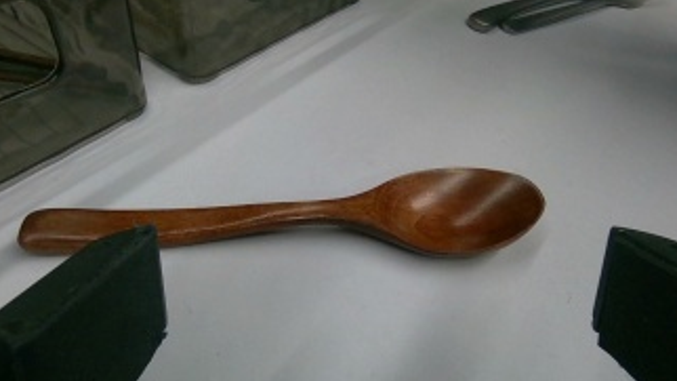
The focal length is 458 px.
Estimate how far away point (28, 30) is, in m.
0.226
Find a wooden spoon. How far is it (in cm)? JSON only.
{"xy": [314, 213], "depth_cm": 16.4}
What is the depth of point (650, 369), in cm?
7.6
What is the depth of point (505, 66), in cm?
27.4
